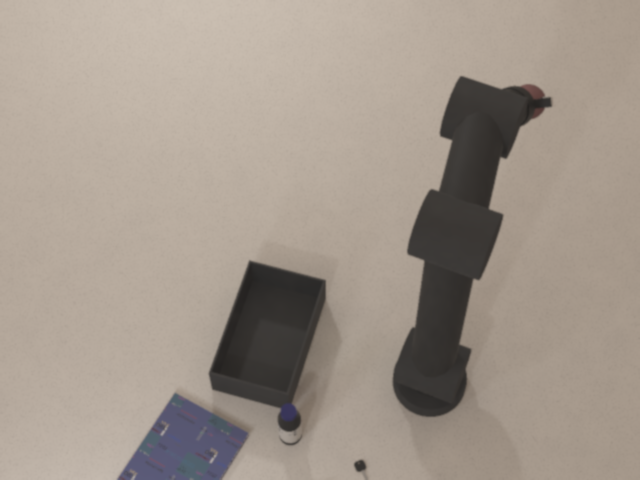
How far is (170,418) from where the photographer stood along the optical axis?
248.2cm

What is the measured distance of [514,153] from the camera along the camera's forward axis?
109.34 inches

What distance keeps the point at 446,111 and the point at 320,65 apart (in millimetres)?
796

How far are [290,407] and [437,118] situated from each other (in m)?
0.792

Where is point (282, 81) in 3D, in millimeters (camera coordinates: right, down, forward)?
(-83, -352, 2873)

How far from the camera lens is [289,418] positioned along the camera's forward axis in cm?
236.2

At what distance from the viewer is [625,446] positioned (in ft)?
8.078

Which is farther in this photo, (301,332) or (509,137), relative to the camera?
(301,332)

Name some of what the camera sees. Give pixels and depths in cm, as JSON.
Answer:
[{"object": "bin", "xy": [268, 335], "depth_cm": 257.6}]

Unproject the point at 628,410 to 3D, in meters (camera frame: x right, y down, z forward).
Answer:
(0.596, 0.329, 2.497)

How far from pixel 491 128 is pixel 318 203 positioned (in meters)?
0.680

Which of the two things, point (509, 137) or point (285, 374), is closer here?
point (509, 137)

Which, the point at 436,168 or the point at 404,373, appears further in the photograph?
the point at 436,168

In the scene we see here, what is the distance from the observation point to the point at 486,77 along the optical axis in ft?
9.425

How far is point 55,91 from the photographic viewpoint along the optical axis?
286.6cm

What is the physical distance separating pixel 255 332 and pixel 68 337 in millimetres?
374

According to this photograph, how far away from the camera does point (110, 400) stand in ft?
8.258

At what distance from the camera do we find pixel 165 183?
9.023 ft
